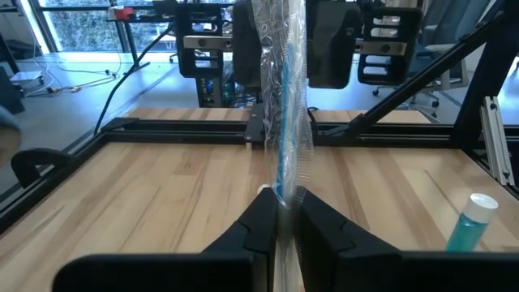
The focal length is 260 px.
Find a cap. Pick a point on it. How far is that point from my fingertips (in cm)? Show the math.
Where the fingertips would meet: pixel (285, 194), depth: about 11.0 cm
Cap: pixel (482, 206), depth: about 25.2 cm
Ahead = object depth - fingertip depth = 25.2 - 11.0 = 14.2 cm
Right of the fingertips: about 20.5 cm
Down from the fingertips: about 3.7 cm
Straight-line distance = sqrt(ahead^2 + right^2 + down^2) = sqrt(14.2^2 + 20.5^2 + 3.7^2) = 25.2 cm
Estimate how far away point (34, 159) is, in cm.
44.5
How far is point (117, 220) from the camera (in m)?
0.366
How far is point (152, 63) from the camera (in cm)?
423.3
